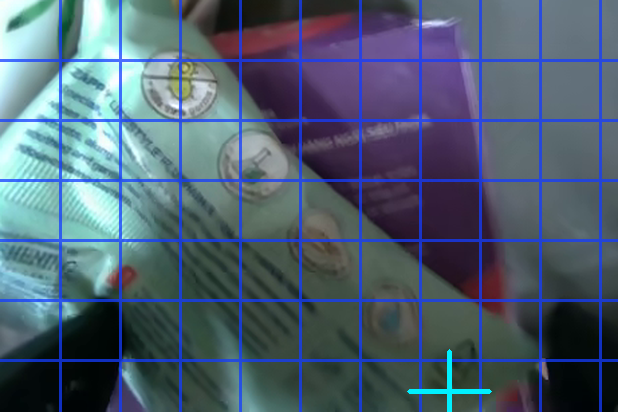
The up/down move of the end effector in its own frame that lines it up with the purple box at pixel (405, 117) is 41 mm up.
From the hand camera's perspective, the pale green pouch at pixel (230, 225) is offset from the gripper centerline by 28 mm up.
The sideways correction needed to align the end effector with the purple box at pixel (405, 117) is 18 mm right.
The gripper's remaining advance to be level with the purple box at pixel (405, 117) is 21 mm.
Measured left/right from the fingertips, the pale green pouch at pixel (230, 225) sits 17 mm left.
